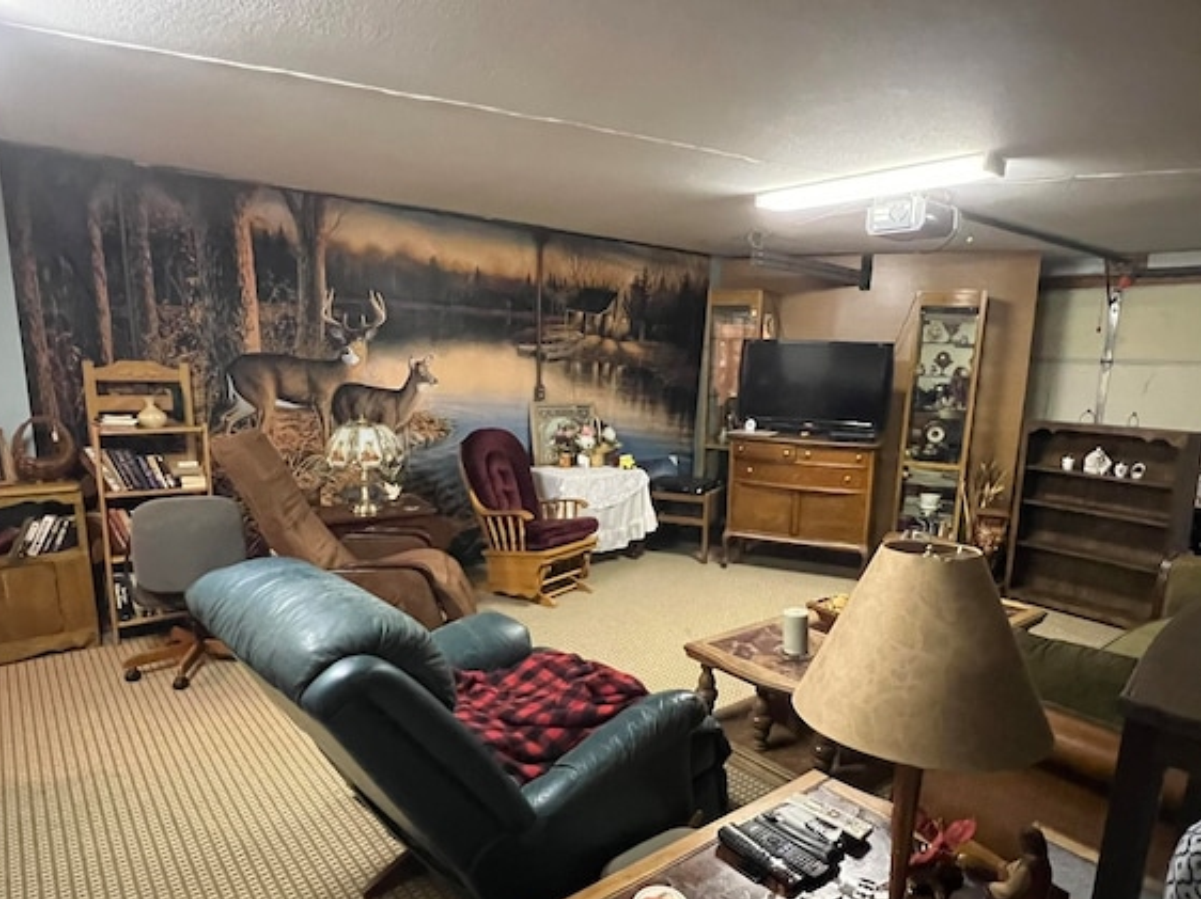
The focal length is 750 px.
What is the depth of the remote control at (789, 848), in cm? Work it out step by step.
Edges: (746, 821), (825, 877)
Real size across the line of sight: about 18.8 cm
Apparent size = sqrt((825 - 746)^2 + (877 - 821)^2) = 97 px
Depth = focal length * real size / apparent size = 750 * 18.8 / 97 = 145.4 cm
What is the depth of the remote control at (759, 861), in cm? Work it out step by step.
Edges: (719, 830), (796, 888)
Real size across the line of sight: about 18.8 cm
Apparent size = sqrt((796 - 719)^2 + (888 - 830)^2) = 96 px
Depth = focal length * real size / apparent size = 750 * 18.8 / 96 = 146.9 cm
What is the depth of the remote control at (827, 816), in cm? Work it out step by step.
Edges: (789, 800), (871, 834)
Real size across the line of sight: about 18.9 cm
Apparent size = sqrt((871 - 789)^2 + (834 - 800)^2) = 89 px
Depth = focal length * real size / apparent size = 750 * 18.9 / 89 = 159.3 cm
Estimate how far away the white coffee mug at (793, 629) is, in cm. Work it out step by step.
Edges: (795, 607), (795, 658)
Real size across the line of sight: about 19.2 cm
Apparent size = 658 - 607 = 51 px
Depth = focal length * real size / apparent size = 750 * 19.2 / 51 = 282.4 cm
